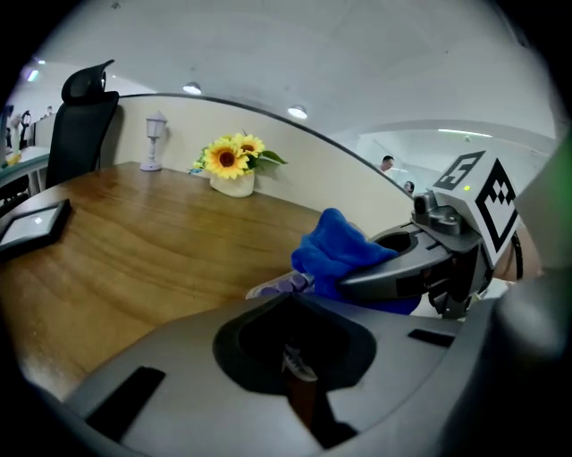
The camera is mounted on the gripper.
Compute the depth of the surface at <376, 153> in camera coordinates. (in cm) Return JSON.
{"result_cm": 285}
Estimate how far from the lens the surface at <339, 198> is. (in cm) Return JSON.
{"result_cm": 54}
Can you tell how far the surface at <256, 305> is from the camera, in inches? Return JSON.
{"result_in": 3}
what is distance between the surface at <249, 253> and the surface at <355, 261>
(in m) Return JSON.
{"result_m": 0.14}
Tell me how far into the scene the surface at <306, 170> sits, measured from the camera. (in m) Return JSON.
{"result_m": 0.47}
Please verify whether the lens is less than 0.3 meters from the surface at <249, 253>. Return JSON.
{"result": true}
